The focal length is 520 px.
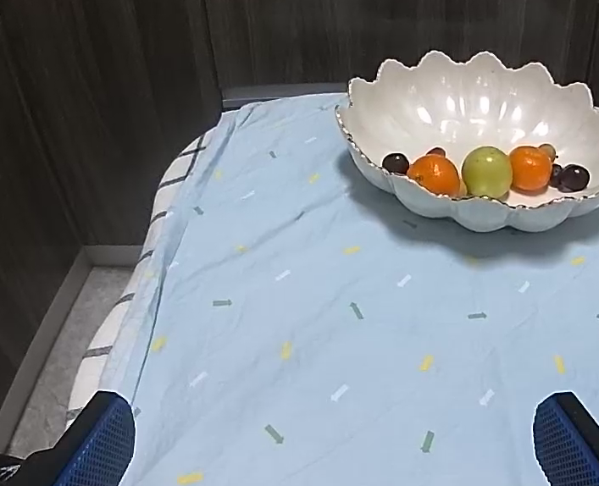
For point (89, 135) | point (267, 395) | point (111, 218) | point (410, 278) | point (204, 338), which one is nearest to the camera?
point (267, 395)

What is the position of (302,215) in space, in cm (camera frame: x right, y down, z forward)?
(0.2, -2.5, 47.0)

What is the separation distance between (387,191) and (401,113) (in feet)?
0.502

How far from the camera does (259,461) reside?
0.299 meters

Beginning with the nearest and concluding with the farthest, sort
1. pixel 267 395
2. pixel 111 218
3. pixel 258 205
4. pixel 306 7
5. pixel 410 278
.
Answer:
1. pixel 267 395
2. pixel 410 278
3. pixel 258 205
4. pixel 306 7
5. pixel 111 218

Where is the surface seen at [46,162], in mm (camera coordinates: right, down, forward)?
(-507, -160, 946)

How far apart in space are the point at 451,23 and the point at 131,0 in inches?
19.16

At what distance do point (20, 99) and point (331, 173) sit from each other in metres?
0.674

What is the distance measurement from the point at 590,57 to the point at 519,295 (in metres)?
0.530

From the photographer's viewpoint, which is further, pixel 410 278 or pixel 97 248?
pixel 97 248

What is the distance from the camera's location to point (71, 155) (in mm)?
937

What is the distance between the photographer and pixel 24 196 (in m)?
0.884

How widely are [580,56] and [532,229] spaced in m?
0.470

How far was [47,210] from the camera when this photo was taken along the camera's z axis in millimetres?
962

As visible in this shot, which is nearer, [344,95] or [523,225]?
[523,225]

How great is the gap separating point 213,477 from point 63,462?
23.5 centimetres

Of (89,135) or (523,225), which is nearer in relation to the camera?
(523,225)

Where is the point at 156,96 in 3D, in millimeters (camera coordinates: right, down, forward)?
(-243, -246, 835)

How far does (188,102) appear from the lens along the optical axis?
837mm

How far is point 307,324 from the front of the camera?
37.7 cm

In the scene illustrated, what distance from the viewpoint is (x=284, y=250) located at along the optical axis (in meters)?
0.438

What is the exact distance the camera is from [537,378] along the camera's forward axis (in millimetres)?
321

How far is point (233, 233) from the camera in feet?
1.499
